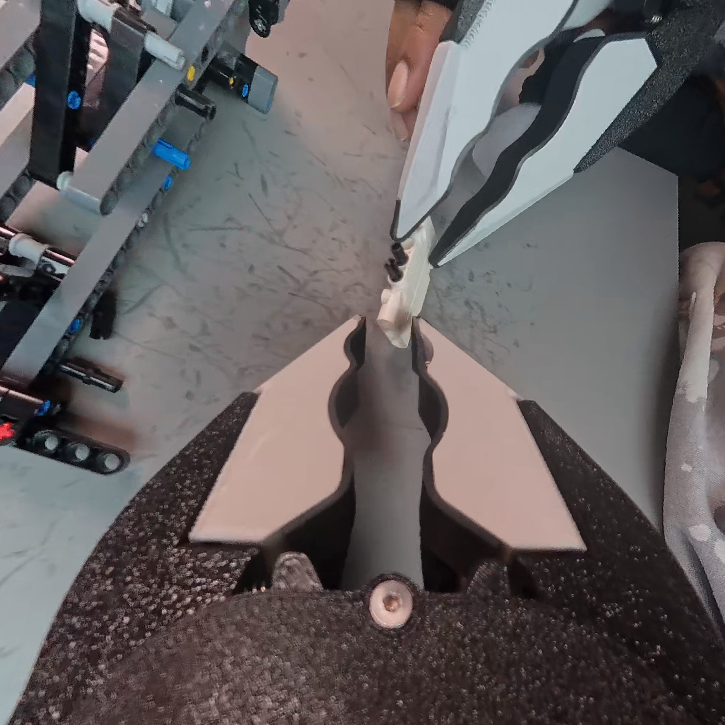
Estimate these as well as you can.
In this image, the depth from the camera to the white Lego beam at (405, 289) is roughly 0.15 m.
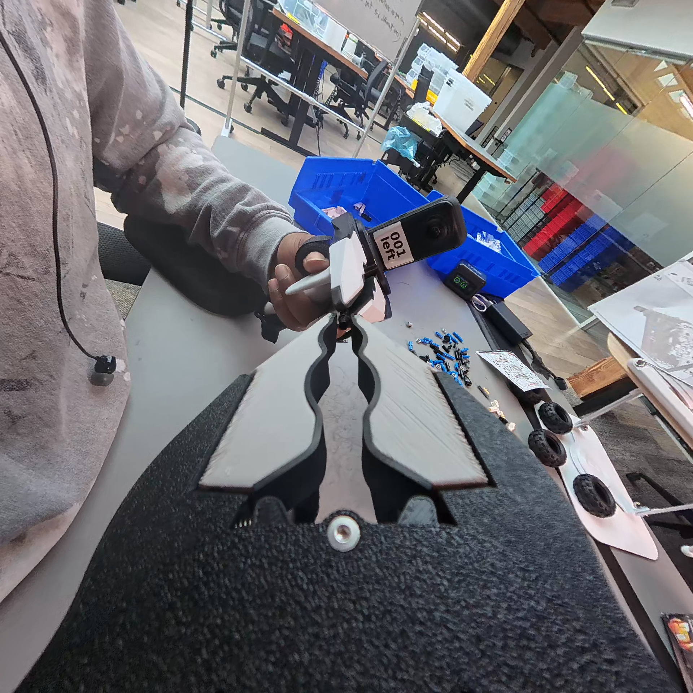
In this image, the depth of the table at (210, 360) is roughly 0.29 m.
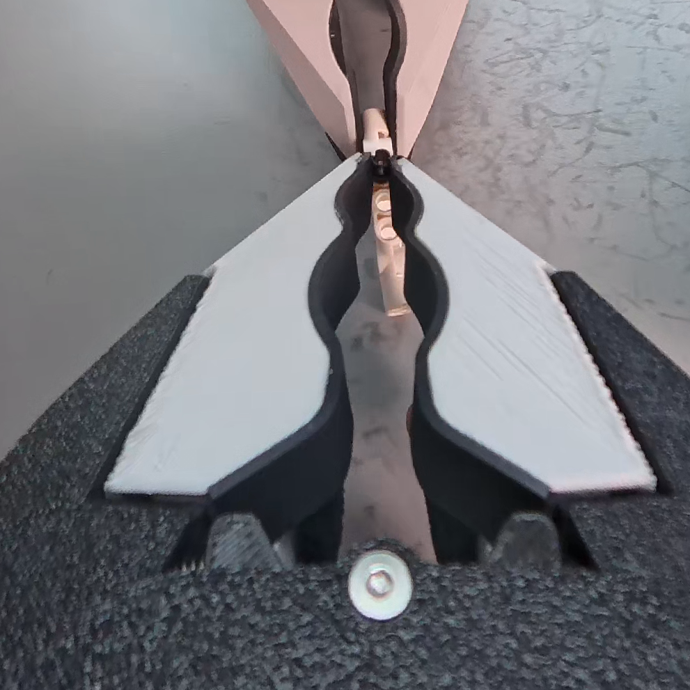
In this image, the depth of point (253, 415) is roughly 0.08 m.
